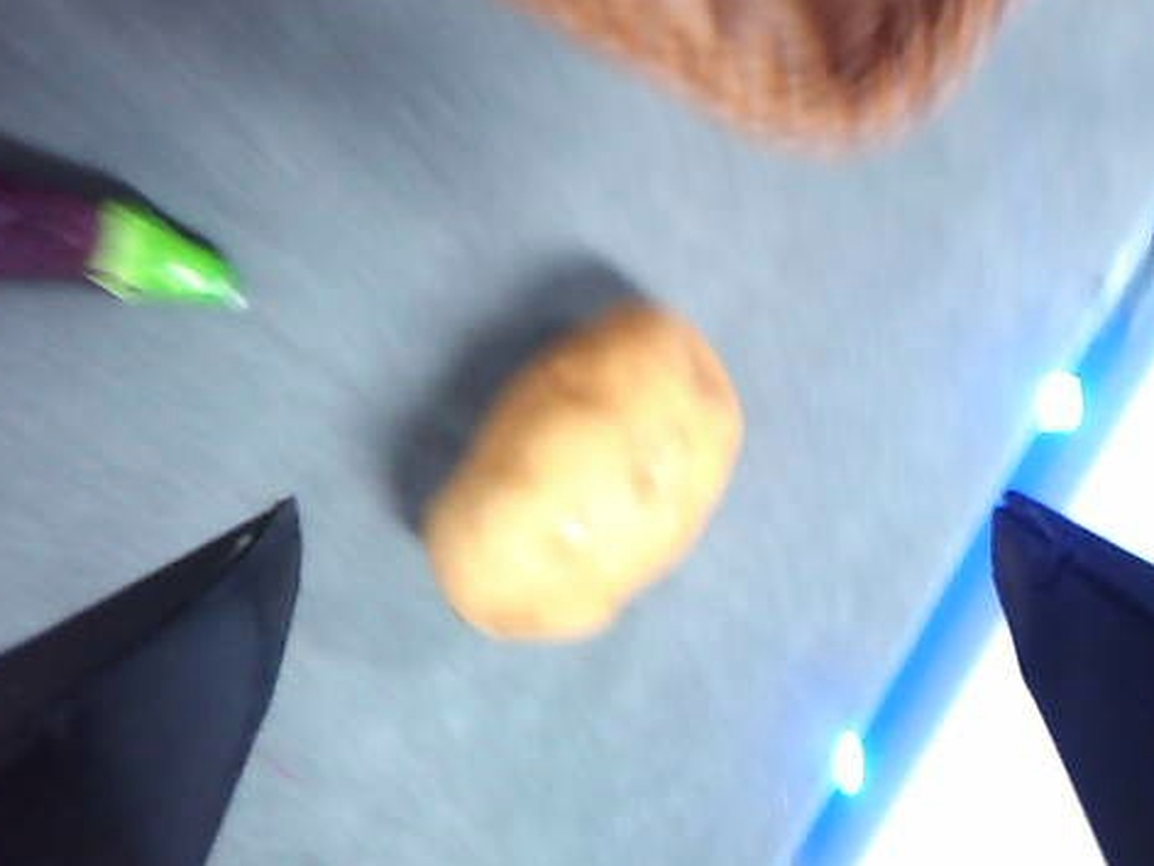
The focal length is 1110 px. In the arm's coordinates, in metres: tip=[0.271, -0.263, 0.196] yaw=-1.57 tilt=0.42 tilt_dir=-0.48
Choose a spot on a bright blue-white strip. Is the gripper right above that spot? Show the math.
Bright blue-white strip: at (1047, 458)
Spot straight below the gripper: (534, 425)
Error right in the image ≈ 0.171 m
Error up in the image ≈ -0.020 m
Image right, in the arm's axes = (cos(yaw), sin(yaw)) = (cos(-1.57), sin(-1.57)) = (0.001, -1.000)
Image up, in the arm's axes = (-sin(yaw), cos(yaw)) = (1.000, 0.001)
Move = error right · image right + error up · image up = 0.171 · (0.001, -1.000) + (-0.020) · (1.000, 0.001) = (-0.020, -0.171) m
Target = tip + move = (0.271, -0.263) + (-0.020, -0.171) = (0.251, -0.434) m
Length of the move = √((-0.020)² + (-0.171)²) = 0.172 m
Lined up (within 0.02 m)? 0.172 ≥ 0.02, so no
